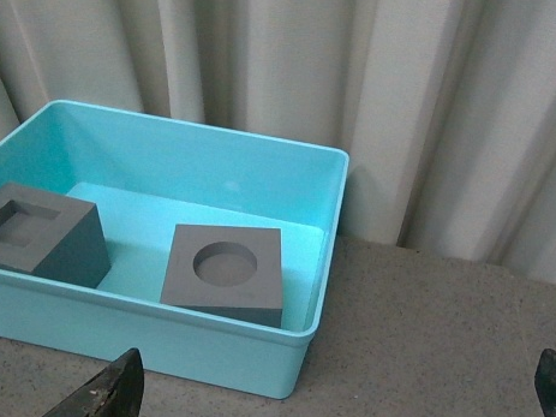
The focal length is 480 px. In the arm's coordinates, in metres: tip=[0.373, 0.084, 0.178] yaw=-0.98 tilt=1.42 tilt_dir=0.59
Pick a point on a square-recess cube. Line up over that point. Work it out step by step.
Square-recess cube: at (24, 230)
Going straight down, the gripper lands: below the image
Error right in the image ≈ -0.223 m
Error up in the image ≈ 0.257 m
Image right, in the arm's axes = (cos(yaw), sin(yaw)) = (cos(-0.98), sin(-0.98)) = (0.557, -0.830)
Image up, in the arm's axes = (-sin(yaw), cos(yaw)) = (0.830, 0.557)
Move = error right * image right + error up * image up = -0.223 * (0.557, -0.830) + 0.257 * (0.830, 0.557) = (0.089, 0.328) m
Target = tip + move = (0.373, 0.084) + (0.089, 0.328) = (0.462, 0.412) m
Distance to move = sqrt(0.089^2 + 0.328^2) = 0.340 m
Already lined up (within 0.02 m)? 0.340 >= 0.02, so no
